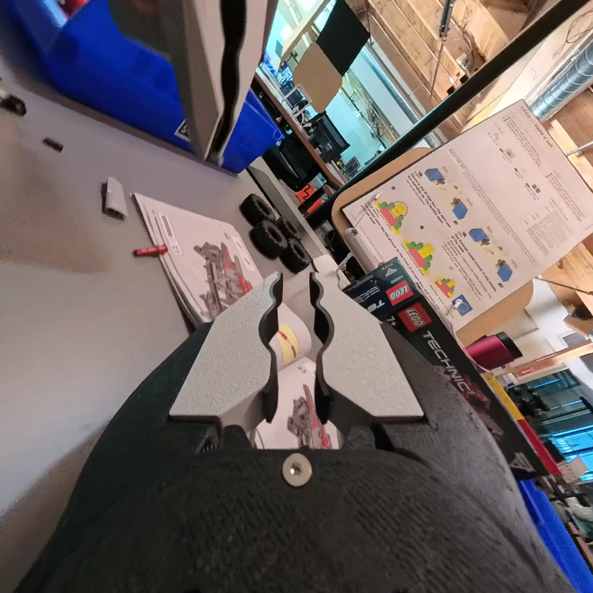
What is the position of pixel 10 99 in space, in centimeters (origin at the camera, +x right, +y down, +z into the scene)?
(-19.6, -13.5, 17.1)

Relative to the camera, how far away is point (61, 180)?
0.17 metres

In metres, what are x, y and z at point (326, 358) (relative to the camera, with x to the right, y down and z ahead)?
(0.010, 0.020, 0.079)

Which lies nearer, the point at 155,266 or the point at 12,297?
the point at 12,297

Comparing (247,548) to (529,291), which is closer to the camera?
(247,548)

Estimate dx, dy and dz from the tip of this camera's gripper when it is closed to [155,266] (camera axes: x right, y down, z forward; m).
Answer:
(-0.112, -0.009, 0.045)

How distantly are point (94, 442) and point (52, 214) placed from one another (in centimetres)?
14.1

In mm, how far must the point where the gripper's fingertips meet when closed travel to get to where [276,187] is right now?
537

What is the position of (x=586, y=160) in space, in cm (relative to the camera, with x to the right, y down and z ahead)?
(358.1, -168.1, 306.7)

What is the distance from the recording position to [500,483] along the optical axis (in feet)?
0.17

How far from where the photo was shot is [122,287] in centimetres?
16.6

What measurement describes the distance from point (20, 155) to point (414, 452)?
0.27m

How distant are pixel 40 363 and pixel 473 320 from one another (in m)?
0.53

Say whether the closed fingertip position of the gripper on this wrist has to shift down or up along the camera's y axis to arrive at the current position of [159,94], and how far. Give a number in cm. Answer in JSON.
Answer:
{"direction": "up", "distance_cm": 19.6}

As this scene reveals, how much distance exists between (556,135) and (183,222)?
16.603 ft

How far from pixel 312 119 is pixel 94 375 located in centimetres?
254.7

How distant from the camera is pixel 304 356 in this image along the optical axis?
28.7 cm

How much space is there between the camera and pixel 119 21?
118 millimetres

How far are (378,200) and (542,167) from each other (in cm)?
32.6

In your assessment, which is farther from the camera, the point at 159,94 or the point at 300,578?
the point at 159,94

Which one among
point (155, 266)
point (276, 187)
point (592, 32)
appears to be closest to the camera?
point (155, 266)

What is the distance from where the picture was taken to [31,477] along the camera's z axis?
0.313 feet

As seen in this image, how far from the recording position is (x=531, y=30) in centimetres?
60.0

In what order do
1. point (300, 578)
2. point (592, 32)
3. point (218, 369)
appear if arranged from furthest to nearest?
point (592, 32) → point (218, 369) → point (300, 578)

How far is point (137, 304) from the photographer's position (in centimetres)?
16.8

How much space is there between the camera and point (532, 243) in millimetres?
439

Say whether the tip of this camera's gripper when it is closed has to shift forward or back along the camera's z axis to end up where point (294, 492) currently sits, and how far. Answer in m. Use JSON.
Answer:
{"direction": "back", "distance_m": 0.106}
